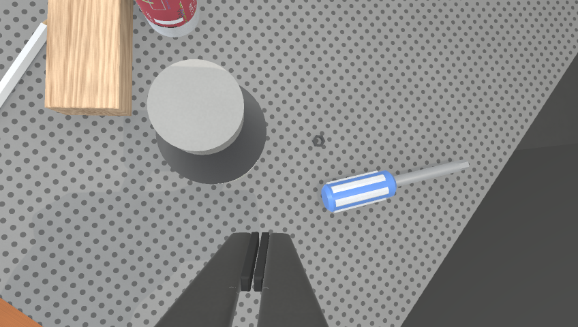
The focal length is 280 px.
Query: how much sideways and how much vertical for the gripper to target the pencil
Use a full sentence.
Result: You point straight at the pencil after moving 19.3 centimetres left and 5.7 centimetres up.
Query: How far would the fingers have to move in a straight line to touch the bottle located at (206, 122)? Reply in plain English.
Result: Straight-line range from the fingertips to the bottle located at (206, 122): 4.2 centimetres.
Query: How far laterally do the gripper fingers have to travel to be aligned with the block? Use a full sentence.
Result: The off-center distance of the block from the gripper centerline is 13.7 centimetres left.
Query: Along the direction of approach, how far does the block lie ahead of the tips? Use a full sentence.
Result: Looking down the gripper's axis, the fingertips are behind the block by 13.6 centimetres.
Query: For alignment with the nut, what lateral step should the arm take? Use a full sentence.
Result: Measured sideways from the fingers, the position of the nut is 3.7 centimetres right.
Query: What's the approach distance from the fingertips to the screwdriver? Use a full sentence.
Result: For the fingertips to be even with the screwdriver, the arm must advance 13.7 centimetres.
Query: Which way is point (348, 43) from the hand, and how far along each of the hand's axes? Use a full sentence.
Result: The TCP reaches point (348, 43) after a tool-frame translation of 6.3 centimetres right, 7.5 centimetres up and 20.7 centimetres forward.
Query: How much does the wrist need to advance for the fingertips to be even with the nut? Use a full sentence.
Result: The nut lies ahead of the gripper tips, along the gripper axis, by 16.5 centimetres.
